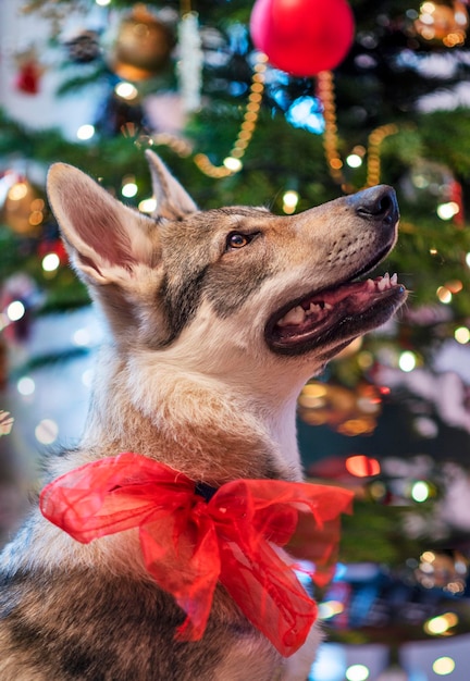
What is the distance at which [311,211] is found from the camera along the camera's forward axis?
120 cm

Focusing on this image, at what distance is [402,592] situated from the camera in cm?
237

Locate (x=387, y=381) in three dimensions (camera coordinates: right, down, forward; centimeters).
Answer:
(60, 16, 281)

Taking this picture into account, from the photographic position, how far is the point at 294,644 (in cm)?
95

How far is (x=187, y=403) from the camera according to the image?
43.0 inches

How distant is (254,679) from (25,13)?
6.60ft

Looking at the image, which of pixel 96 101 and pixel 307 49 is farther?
pixel 96 101

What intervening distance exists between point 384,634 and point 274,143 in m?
1.43

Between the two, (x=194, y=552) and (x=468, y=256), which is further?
(x=468, y=256)

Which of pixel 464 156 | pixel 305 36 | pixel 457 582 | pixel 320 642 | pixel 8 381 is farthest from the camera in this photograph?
pixel 8 381

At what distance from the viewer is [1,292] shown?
3609mm

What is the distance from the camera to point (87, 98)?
373 cm

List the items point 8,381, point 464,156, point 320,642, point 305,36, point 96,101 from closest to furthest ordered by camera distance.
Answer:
1. point 320,642
2. point 305,36
3. point 464,156
4. point 96,101
5. point 8,381

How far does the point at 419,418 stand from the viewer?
2.67 metres

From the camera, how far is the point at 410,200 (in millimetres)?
2004

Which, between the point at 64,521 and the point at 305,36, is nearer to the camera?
the point at 64,521

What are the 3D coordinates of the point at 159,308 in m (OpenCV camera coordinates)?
(-0.13, -0.05, 1.19)

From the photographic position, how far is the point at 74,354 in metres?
2.59

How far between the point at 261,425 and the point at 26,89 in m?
2.00

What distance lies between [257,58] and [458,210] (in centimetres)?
74

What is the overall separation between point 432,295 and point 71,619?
4.66 feet

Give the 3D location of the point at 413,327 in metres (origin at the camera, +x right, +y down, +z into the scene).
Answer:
(0.59, -0.04, 2.36)

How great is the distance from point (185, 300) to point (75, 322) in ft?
10.0
